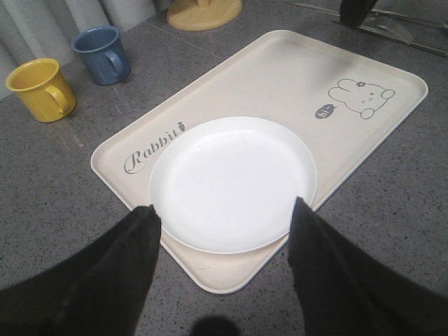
- Give me the width of the white plate @ (227, 181), please.
Options: 181 millimeters | 321 millimeters
- 181 millimeters
